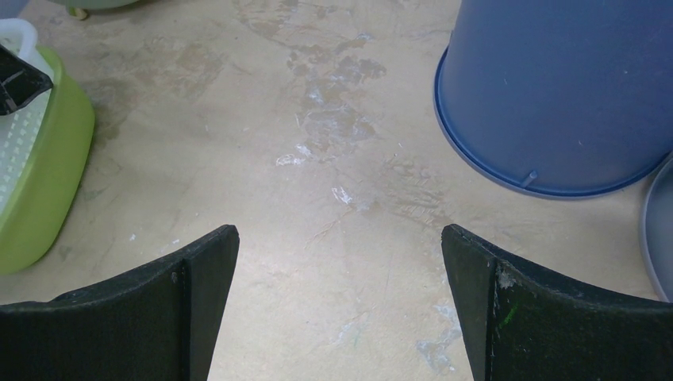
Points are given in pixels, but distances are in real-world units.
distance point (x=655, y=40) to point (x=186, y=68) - 474 millimetres.
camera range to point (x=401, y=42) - 421 millimetres.
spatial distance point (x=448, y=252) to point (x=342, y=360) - 218 millimetres.
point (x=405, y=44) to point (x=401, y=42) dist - 6 millimetres.
